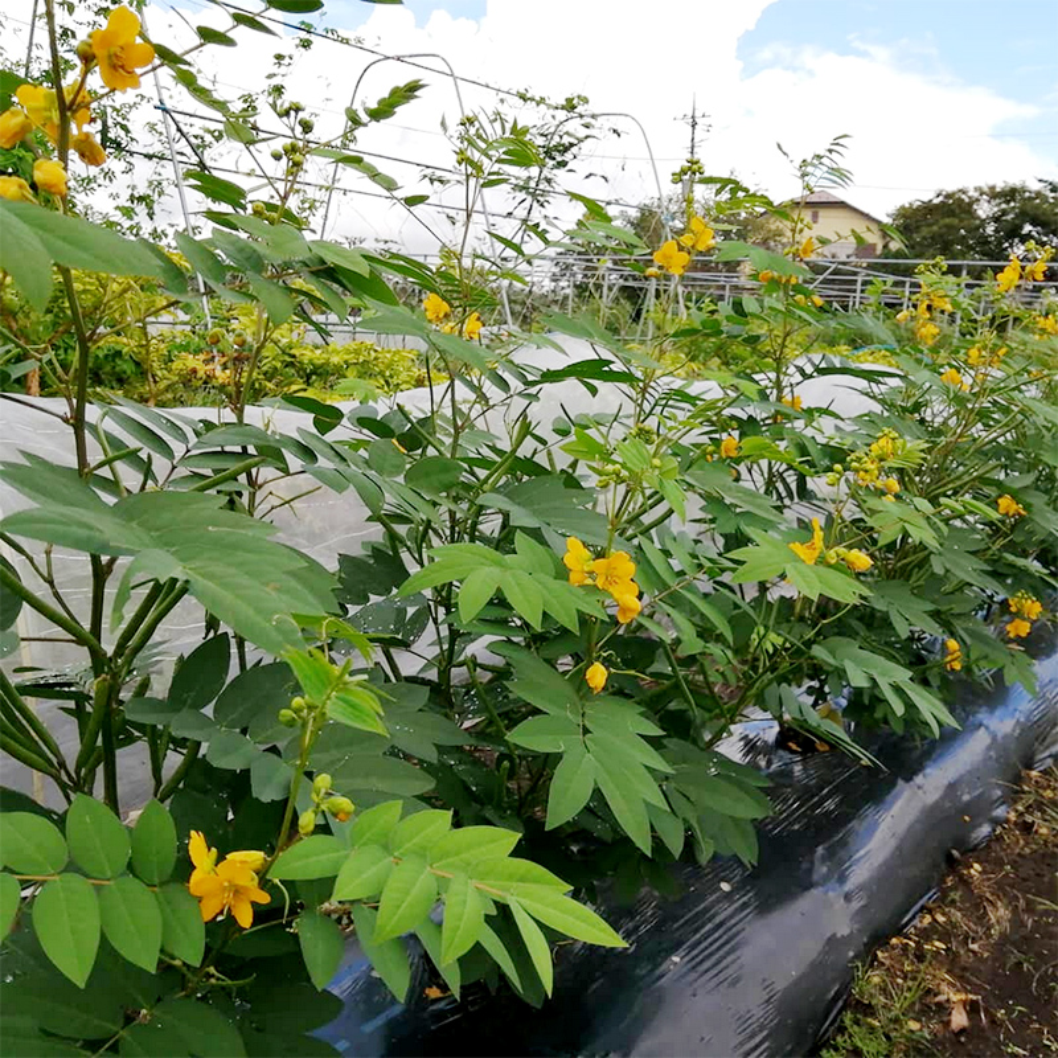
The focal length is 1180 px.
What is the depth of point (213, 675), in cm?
63.7
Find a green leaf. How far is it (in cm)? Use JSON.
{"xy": [69, 925], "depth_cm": 46.6}
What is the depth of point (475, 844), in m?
0.492
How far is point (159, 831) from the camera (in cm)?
51.5
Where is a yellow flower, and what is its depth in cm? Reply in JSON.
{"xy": [121, 50], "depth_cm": 49.4}
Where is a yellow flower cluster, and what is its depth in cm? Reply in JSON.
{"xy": [225, 881], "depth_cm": 50.4}
